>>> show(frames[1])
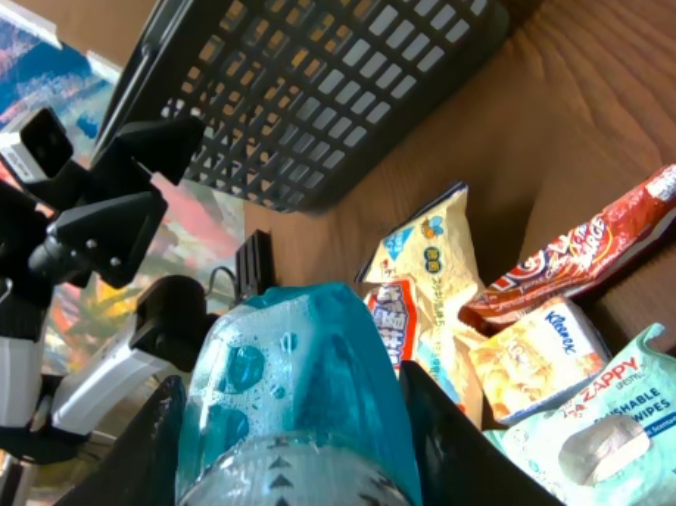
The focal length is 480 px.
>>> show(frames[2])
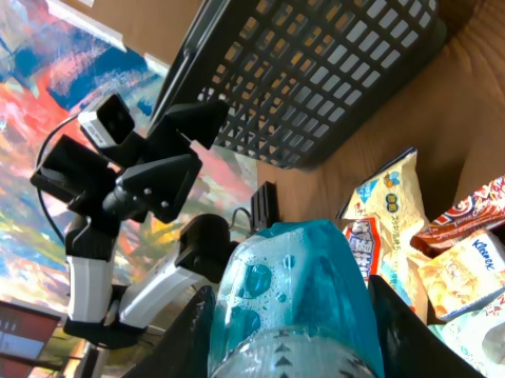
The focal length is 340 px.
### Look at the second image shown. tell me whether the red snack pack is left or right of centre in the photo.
right

